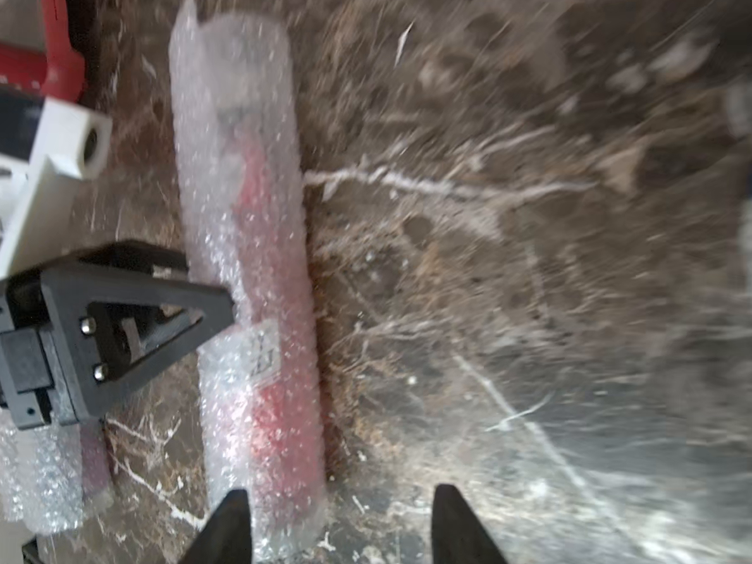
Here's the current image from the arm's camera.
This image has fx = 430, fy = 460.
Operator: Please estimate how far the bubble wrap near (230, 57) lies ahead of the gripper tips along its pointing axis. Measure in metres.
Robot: 0.164
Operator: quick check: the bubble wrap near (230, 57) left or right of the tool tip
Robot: left
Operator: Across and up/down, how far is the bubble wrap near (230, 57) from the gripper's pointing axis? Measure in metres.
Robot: left: 0.055; up: 0.081
